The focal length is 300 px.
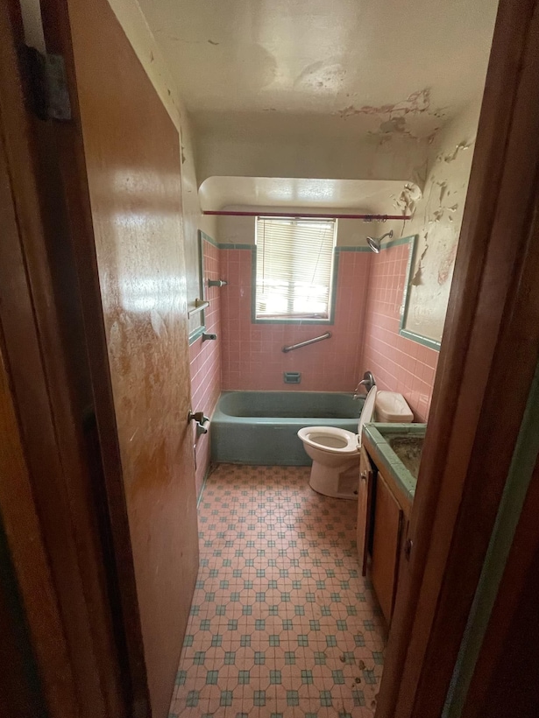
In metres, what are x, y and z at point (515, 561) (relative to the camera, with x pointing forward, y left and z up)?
(0.48, -0.39, -0.32)

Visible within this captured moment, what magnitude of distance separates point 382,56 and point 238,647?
2.58 meters

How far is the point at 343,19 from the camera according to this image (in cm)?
109

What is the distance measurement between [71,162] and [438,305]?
183 cm

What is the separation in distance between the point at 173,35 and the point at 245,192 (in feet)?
4.16

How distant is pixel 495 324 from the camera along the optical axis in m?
0.46

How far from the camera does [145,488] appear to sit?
2.76 ft

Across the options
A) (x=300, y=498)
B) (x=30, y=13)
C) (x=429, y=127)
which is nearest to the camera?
(x=30, y=13)

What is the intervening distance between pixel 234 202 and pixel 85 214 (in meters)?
2.49

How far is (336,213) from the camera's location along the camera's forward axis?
3.02 meters

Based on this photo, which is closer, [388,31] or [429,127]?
[388,31]

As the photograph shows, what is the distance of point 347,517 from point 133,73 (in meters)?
2.37

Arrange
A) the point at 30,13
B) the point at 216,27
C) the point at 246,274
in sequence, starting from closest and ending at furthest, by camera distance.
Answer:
the point at 30,13, the point at 216,27, the point at 246,274

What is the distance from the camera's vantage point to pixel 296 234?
308 cm

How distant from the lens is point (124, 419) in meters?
0.71

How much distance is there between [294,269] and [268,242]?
1.24 ft

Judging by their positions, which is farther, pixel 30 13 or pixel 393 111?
pixel 393 111

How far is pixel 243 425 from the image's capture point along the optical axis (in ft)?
8.21

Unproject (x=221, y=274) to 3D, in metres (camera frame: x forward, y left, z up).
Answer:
(2.98, 0.48, 0.83)

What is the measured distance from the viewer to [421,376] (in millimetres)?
1916

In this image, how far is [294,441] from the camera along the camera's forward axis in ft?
8.34

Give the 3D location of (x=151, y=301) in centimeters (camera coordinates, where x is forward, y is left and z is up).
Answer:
(88, 35, 17)
